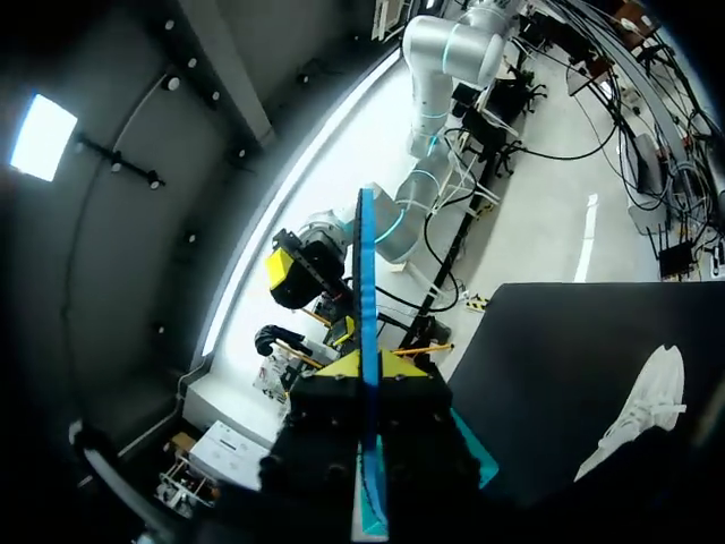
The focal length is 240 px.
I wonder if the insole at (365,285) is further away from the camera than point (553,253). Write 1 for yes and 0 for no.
0
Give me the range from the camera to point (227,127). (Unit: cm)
about 225.3 centimeters
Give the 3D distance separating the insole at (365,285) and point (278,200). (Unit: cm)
about 312.2 centimeters
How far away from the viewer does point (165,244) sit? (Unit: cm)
about 222.4 centimeters
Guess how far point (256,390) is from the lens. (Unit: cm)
about 307.6 centimeters
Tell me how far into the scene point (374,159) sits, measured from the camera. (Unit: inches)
about 125.9 inches
